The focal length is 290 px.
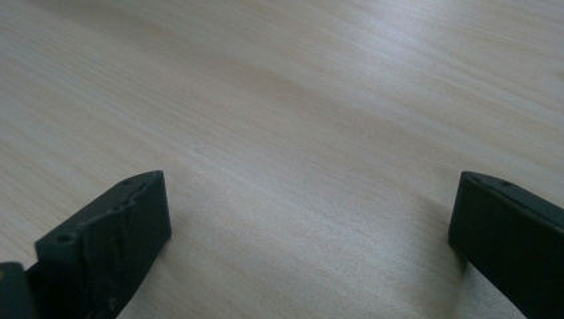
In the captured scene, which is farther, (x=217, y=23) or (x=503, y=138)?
(x=217, y=23)

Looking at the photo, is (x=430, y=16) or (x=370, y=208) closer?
(x=370, y=208)

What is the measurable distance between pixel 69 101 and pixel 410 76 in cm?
15.5

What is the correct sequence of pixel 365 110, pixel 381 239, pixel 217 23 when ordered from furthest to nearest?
pixel 217 23, pixel 365 110, pixel 381 239

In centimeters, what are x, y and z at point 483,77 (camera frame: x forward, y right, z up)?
(13.5, 9.5, 3.8)

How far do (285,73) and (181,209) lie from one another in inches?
2.98

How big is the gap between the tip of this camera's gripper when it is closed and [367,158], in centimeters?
2.7

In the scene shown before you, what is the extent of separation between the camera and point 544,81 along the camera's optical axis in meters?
0.13

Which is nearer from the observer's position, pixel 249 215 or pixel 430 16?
pixel 249 215

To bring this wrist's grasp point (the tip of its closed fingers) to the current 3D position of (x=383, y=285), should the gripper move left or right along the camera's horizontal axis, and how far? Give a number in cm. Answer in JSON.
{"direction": "right", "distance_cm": 2.5}

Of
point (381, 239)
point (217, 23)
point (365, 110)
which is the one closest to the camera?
point (381, 239)

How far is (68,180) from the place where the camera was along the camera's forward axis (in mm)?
111

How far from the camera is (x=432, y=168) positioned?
0.376ft

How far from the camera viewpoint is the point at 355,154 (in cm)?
11.7

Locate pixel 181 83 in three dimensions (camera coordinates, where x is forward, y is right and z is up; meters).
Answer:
(0.132, -0.046, 0.035)

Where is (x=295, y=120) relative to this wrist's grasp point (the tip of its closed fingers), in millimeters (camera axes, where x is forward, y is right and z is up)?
(12, -3, 23)

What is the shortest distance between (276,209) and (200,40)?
0.310ft

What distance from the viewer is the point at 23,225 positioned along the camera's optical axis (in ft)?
0.34

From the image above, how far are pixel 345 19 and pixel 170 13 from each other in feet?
0.30

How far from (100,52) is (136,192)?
0.11 meters

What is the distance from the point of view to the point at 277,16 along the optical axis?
0.499 feet

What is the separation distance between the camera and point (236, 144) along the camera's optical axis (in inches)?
4.67

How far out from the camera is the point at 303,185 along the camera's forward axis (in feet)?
0.36

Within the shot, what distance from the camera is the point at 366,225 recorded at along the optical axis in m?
0.10

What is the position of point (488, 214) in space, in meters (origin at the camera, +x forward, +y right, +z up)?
(0.071, 0.051, -0.014)

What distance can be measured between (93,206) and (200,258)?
0.147ft

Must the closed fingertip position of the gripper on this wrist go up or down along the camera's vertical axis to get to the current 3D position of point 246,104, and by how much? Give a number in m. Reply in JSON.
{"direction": "up", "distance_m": 0.031}
